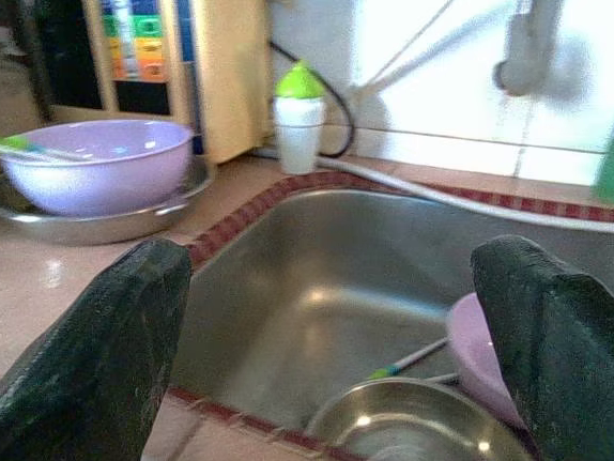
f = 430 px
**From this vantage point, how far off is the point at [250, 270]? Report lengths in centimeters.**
40.5 cm

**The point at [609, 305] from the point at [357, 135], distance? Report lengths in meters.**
0.495 m

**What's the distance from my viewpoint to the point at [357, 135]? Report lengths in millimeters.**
545 mm

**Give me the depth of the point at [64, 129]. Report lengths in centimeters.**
38.9 cm

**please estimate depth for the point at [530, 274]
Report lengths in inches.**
3.2 in

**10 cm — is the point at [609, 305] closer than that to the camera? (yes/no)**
Yes

